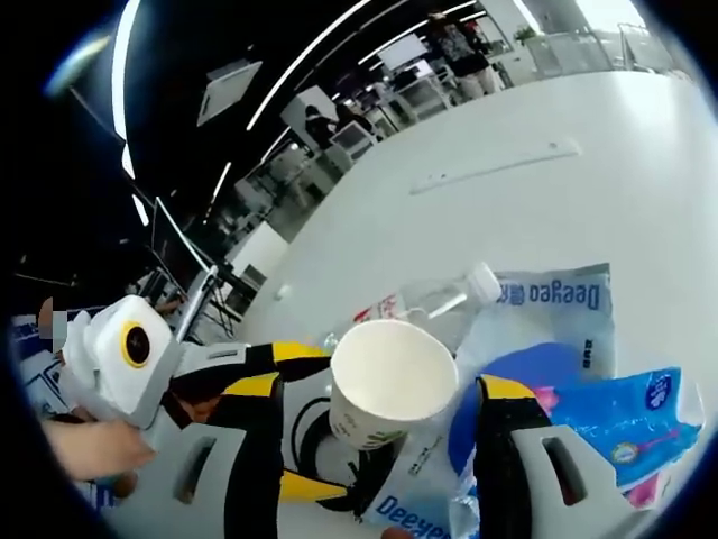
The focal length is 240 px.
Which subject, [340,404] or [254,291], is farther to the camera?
[254,291]

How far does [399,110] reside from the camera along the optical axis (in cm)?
290.2

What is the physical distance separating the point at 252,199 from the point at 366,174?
4.807 meters

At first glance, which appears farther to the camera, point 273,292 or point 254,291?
point 254,291

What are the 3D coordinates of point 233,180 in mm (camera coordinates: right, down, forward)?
(-3061, -2046, 4219)

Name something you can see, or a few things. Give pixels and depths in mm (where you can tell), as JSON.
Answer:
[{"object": "clear plastic bottle", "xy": [431, 301]}, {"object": "bright blue packet", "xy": [623, 410]}, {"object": "cup", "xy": [387, 387], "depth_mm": 103}]

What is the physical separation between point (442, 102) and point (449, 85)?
1.521ft

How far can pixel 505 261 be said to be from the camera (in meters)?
0.196

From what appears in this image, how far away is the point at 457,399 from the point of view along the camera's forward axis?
0.138 meters

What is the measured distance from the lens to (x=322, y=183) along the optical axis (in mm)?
4196

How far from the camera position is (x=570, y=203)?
0.574 ft

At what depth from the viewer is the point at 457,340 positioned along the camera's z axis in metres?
0.179

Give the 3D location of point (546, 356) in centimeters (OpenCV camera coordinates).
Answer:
(10.9, 5.2, 11.4)

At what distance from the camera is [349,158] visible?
9.474 feet

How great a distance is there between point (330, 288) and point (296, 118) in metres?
5.205

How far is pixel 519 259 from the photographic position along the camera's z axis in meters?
0.186

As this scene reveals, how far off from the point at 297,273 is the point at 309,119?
3.275m

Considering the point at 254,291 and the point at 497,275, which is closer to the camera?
the point at 497,275
